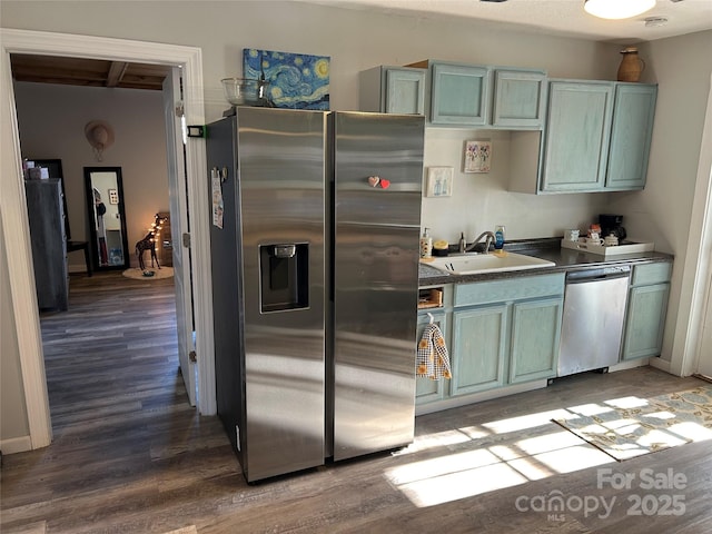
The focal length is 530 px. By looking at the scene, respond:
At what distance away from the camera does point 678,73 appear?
3.78 meters

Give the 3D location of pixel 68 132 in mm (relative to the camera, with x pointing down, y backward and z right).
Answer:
(-1732, -6805, -3715)

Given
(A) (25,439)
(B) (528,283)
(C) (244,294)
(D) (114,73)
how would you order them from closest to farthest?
(C) (244,294) < (A) (25,439) < (B) (528,283) < (D) (114,73)

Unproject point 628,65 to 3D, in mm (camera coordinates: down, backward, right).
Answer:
(-1492, -3893, 2010)

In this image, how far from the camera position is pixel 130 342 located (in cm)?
453

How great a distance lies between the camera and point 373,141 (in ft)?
8.21

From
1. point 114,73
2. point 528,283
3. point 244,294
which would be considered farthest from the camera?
point 114,73

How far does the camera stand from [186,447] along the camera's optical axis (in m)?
2.92

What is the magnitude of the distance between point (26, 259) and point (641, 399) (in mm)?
3815

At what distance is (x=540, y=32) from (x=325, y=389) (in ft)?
9.43

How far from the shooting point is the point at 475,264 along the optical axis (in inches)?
147

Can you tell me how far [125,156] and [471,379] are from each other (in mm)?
5870

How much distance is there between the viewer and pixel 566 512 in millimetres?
2432

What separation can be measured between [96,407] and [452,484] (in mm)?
2271

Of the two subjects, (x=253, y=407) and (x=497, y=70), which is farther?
(x=497, y=70)

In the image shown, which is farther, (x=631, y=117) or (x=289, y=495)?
(x=631, y=117)

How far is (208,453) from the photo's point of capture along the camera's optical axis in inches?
113

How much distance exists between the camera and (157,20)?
274cm

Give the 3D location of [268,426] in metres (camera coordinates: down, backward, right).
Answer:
(0.78, -2.57, -0.43)

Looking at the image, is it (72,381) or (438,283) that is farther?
(72,381)

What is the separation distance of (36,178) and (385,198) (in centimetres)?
444

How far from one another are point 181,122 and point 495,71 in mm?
1942

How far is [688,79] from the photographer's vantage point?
12.2 feet
